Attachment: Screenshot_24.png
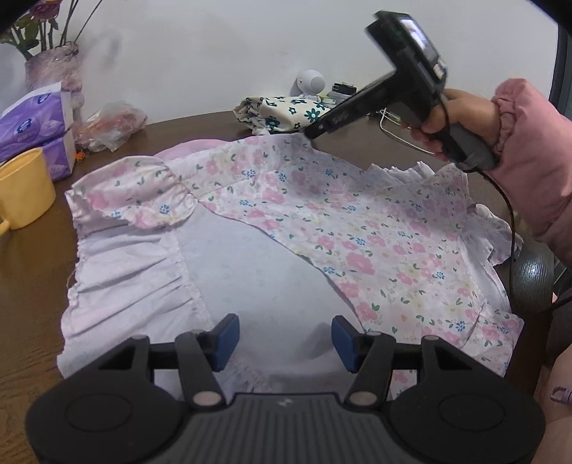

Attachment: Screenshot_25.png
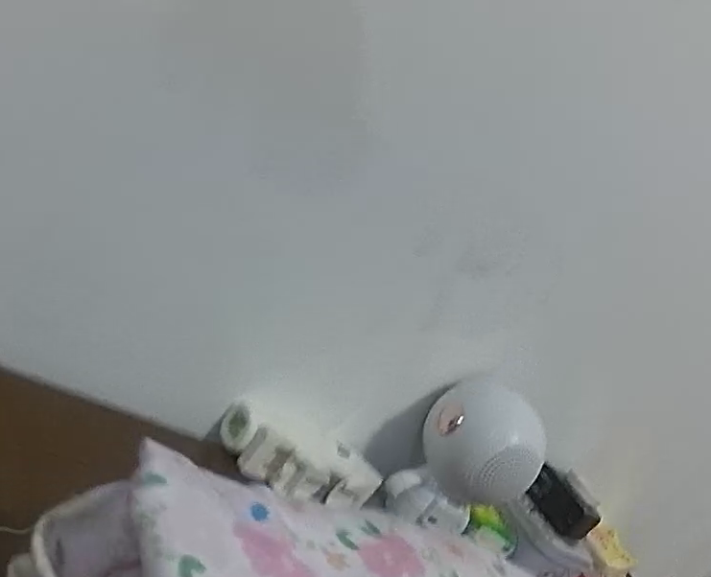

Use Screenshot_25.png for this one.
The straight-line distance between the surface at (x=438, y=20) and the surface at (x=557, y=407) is 32.7 cm.
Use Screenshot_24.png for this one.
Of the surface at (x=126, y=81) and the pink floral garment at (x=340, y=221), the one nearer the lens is the pink floral garment at (x=340, y=221).
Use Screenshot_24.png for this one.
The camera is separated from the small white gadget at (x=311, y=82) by 65.3 cm.
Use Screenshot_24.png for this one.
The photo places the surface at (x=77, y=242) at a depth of 20.5 cm.
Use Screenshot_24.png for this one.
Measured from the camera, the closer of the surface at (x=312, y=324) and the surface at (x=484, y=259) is the surface at (x=312, y=324).
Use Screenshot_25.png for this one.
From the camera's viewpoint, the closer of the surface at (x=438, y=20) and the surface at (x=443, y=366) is the surface at (x=438, y=20).
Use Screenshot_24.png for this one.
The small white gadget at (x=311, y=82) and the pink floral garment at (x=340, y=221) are 61.3 cm apart.
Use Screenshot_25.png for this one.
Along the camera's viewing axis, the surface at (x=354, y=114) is 35.5 cm out.
